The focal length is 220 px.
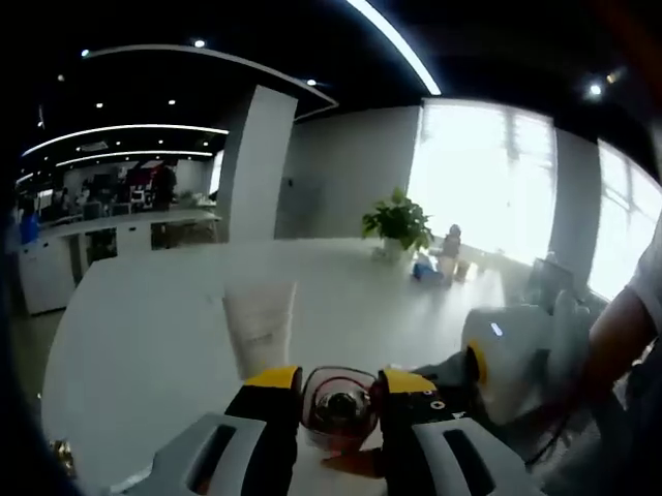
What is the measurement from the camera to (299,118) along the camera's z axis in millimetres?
2939

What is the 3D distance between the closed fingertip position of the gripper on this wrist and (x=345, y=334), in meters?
0.314

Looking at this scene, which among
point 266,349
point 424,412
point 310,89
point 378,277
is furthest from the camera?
point 310,89

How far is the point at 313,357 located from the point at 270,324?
0.216 meters

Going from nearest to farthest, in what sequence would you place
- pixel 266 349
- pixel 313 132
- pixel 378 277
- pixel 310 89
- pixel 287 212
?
1. pixel 266 349
2. pixel 378 277
3. pixel 310 89
4. pixel 313 132
5. pixel 287 212

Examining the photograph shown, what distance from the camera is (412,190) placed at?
2.207 metres

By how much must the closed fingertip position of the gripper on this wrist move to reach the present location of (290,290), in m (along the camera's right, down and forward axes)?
(-0.037, -0.034, 0.041)

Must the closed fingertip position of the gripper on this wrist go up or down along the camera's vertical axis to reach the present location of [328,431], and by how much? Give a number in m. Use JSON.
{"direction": "down", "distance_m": 0.032}

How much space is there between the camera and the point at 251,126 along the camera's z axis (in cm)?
206.2

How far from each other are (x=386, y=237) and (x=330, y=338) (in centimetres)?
75.4

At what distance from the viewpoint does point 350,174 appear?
8.500 ft

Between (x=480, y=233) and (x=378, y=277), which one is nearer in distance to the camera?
(x=378, y=277)

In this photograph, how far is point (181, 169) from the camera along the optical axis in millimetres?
3722

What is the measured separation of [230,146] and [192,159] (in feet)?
9.376

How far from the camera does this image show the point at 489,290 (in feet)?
2.879

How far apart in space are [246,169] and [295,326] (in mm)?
2481

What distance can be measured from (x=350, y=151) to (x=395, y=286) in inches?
94.03

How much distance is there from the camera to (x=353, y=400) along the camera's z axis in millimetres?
98

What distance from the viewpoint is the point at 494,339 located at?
8.2 cm

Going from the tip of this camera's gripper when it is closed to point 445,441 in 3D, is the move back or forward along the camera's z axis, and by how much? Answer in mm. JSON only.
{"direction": "back", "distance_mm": 78}

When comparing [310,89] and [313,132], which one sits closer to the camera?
[310,89]

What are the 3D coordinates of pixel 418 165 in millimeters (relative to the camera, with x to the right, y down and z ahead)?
(848, -1149, 2117)

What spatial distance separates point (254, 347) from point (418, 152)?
251.1 cm

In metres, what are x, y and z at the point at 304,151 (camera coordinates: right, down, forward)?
(-0.574, -1.849, 3.026)

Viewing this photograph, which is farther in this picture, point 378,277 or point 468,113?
point 468,113

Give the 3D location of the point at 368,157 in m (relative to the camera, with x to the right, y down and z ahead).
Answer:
(0.329, -1.357, 2.386)

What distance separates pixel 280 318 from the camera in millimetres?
163
